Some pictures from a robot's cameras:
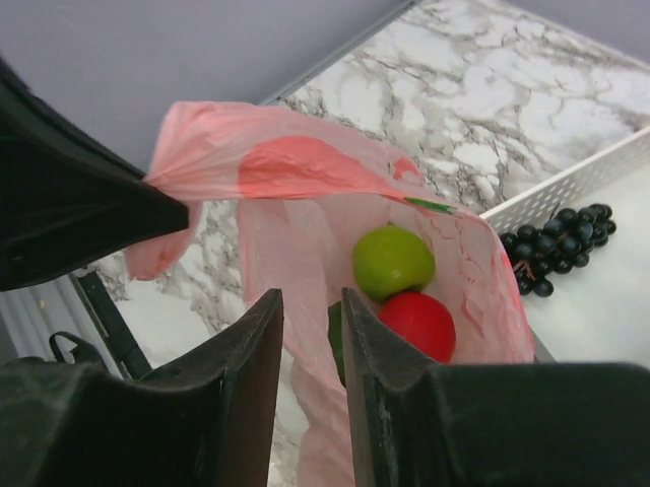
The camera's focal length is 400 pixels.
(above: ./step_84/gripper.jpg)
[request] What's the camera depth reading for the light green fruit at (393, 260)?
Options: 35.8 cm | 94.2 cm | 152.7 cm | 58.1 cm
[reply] 35.8 cm
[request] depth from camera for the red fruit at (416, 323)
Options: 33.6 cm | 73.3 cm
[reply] 33.6 cm
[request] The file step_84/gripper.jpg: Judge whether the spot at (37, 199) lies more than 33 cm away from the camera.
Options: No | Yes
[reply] No
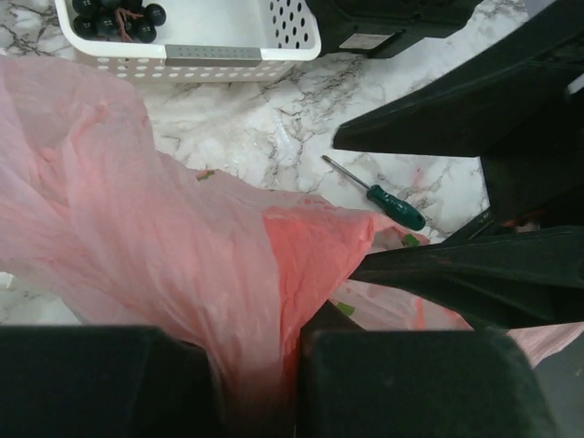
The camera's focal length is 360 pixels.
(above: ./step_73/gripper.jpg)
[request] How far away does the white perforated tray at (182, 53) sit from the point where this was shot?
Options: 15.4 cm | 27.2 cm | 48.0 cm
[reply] 27.2 cm
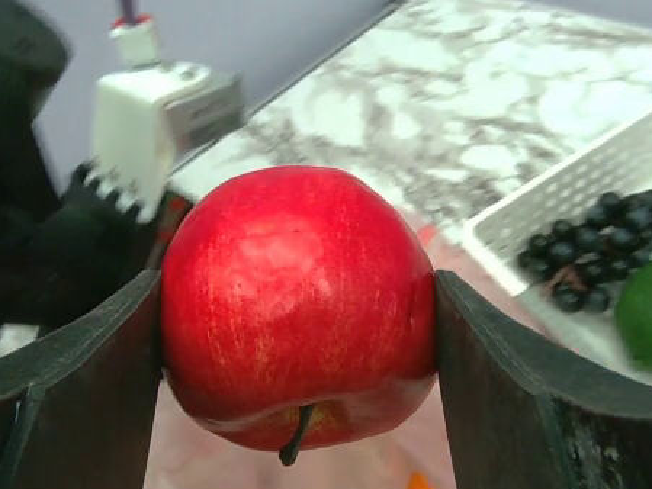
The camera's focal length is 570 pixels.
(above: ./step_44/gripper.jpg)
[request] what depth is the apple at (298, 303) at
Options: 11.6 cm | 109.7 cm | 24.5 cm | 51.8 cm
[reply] 11.6 cm
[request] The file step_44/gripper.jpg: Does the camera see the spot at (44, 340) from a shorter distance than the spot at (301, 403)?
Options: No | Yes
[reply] Yes
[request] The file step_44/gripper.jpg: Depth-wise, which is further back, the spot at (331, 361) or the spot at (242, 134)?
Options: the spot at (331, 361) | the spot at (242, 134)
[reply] the spot at (242, 134)
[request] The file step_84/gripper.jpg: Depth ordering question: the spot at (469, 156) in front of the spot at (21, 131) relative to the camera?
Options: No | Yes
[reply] No
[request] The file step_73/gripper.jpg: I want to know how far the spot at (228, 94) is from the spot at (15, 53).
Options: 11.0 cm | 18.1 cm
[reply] 18.1 cm
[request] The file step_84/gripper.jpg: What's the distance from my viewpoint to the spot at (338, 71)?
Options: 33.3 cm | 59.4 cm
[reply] 59.4 cm
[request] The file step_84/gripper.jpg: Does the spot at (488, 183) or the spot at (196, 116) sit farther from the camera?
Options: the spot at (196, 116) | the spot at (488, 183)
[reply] the spot at (488, 183)
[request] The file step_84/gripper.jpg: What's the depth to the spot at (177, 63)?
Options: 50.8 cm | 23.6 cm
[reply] 50.8 cm
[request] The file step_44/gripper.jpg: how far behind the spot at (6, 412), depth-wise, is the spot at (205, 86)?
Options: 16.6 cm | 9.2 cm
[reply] 16.6 cm
